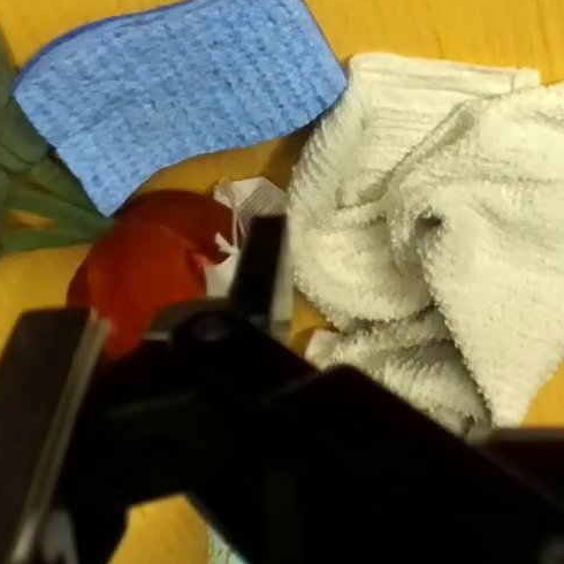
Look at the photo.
The blue sponge stays where it is. Does the white cloth at pixel (523, 202) need to be moved left or right to reach it?
Left.
Is the gripper opening of 11 cm wide enough to fit around the blue sponge? (yes/no)
Yes.
Direction in the image for moving the blue sponge to the white cloth at pixel (523, 202)? Answer up or down.
Down.
